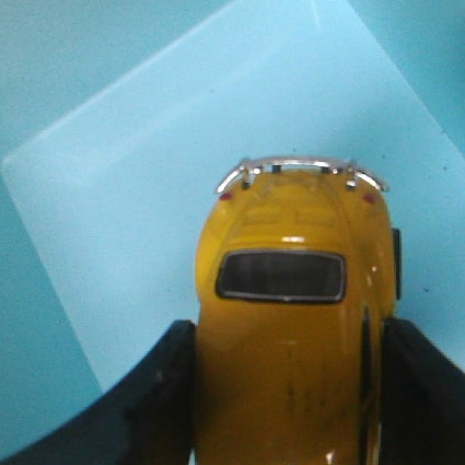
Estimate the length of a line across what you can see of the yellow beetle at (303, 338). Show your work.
Real size ≈ 3.7 cm
Endpoints: (198, 337), (380, 339)
Size in pixels = √((380 - 198)² + (339 - 337)²) = 182 px
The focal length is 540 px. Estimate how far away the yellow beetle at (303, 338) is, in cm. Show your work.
Distance = focal length · real size / size in pixels = 540 · 3.7 / 182 = 11.0 cm
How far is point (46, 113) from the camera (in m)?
0.298
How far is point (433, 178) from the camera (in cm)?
26.9
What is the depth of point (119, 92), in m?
0.308
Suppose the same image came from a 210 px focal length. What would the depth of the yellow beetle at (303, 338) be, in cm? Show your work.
Distance = focal length · real size / size in pixels = 210 · 3.7 / 182 = 4.3 cm
